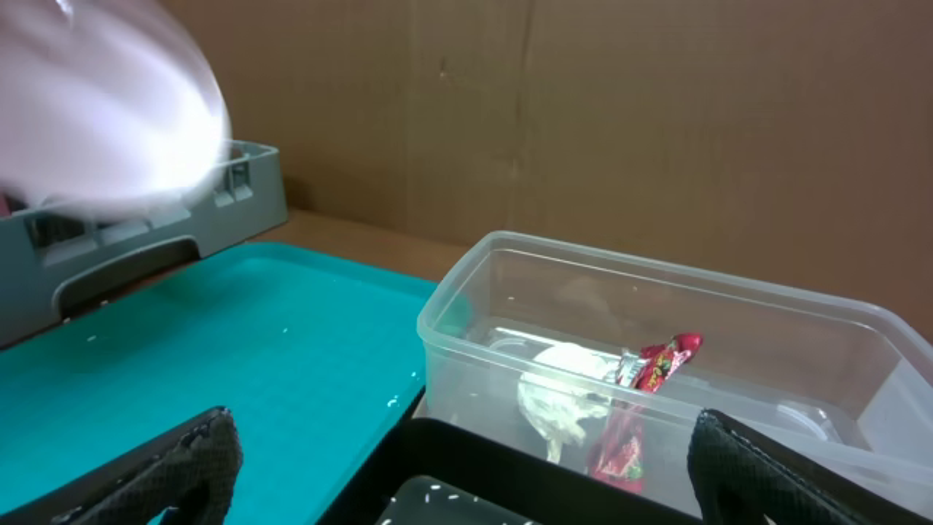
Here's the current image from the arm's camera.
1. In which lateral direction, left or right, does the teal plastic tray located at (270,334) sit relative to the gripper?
left
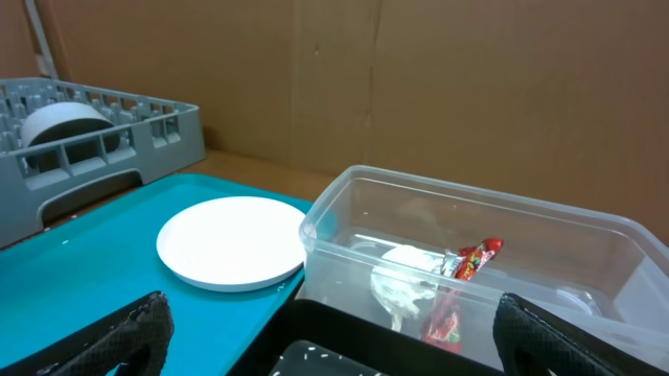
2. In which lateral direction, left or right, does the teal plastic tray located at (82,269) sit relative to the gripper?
left
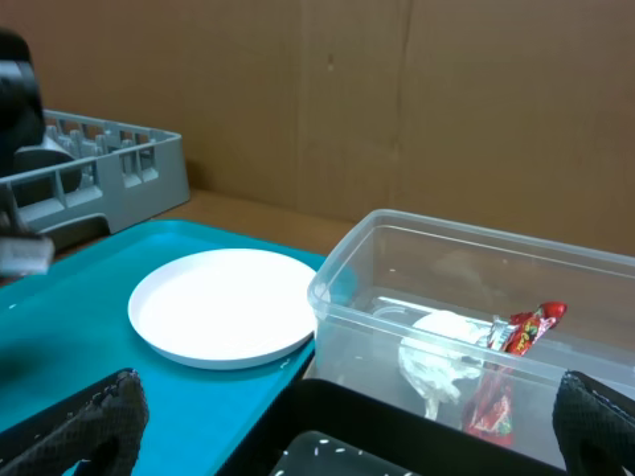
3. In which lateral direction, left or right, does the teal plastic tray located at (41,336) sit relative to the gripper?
left
